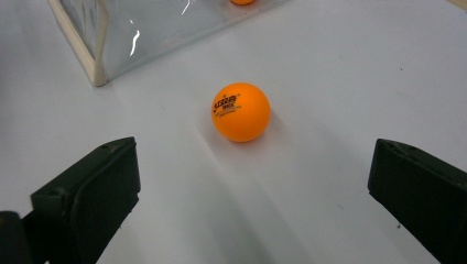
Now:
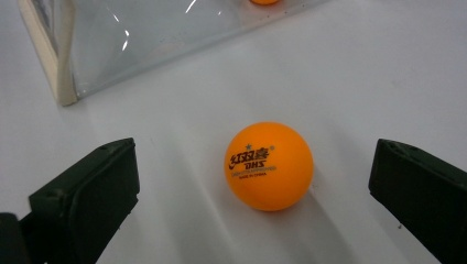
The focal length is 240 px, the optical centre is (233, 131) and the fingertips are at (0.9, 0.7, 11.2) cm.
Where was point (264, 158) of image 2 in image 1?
[233, 101]
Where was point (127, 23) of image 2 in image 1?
[138, 25]
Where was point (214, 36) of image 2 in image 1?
[204, 31]
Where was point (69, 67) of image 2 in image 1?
[103, 57]
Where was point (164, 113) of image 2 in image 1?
[170, 88]
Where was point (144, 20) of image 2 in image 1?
[151, 22]
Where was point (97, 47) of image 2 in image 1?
[117, 44]
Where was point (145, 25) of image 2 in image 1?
[152, 26]
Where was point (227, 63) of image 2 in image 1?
[214, 50]
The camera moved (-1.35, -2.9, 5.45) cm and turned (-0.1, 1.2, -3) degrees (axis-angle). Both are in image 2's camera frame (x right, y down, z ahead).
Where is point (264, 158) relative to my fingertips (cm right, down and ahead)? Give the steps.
Same point in image 1: (233, 101)
Lens distortion: small
Corrected for the turn = (233, 101) rotated by (0.1, -1.2, 3) degrees = (230, 100)
Shift in y = 100 - 158 = -58 px
Pixels from centre = 100 - 131 = -31 px
Depth = (focal length · move down - pixels from centre · move ahead) / shift = (240 · (-2.9) - (-31) · 5.45) / (-58) = (-696 - (-168.95)) / (-58) = -527.05 / (-58) = 9.1 cm
Right of the camera = (x - centre x) · depth / focal length = (264 - 233) · 9.1 / 240 = 1.2 cm
Down from the camera = (y - centre y) · depth / focal length = (158 - 131) · 9.1 / 240 = 1.0 cm
Offset = (right, down, depth) - fingertips = (1.2, 1.0, 9.1) - (0.9, 0.7, 11.2) = (0.3, 0.3, -2.1) cm
Between the fingers? yes
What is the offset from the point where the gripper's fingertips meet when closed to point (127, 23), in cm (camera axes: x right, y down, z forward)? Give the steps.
Same point in image 1: (138, 25)
Lens distortion: small, but the shift is too small to rely on once the turn is undone
Estimated depth ≈ 18.3 cm
Right of the camera = (x - centre x) · depth / focal length = (127 - 233) · 18.3 / 240 = -8.1 cm
Down from the camera = (y - centre y) · depth / focal length = (23 - 131) · 18.3 / 240 = -8.2 cm
Offset = (right, down, depth) - fingertips = (-8.1, -8.2, 18.3) - (0.9, 0.7, 11.2) = (-9.0, -8.9, 7.1) cm
Between the fingers? no
